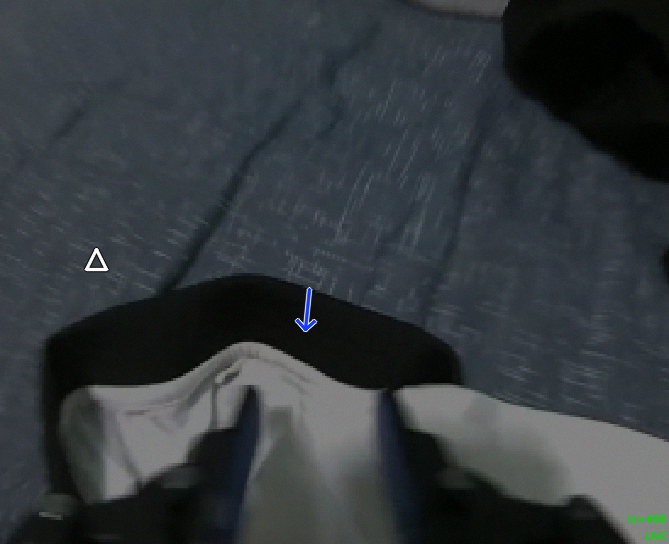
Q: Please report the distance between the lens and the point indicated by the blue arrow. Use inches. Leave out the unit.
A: 5.8
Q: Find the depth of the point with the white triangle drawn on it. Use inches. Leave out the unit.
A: 7.4
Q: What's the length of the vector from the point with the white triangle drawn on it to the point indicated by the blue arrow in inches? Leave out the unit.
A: 4.8
